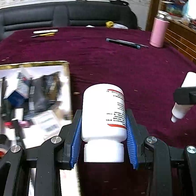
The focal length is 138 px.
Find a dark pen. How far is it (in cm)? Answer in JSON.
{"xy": [122, 43], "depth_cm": 57.3}
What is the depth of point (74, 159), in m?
0.069
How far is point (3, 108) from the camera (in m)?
0.211
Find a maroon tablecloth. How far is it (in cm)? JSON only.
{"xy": [124, 66], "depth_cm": 41.4}
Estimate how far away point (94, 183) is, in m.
0.148
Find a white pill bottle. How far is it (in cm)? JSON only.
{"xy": [104, 113], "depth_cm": 8.8}
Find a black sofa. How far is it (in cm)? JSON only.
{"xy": [66, 15], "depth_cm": 136.3}
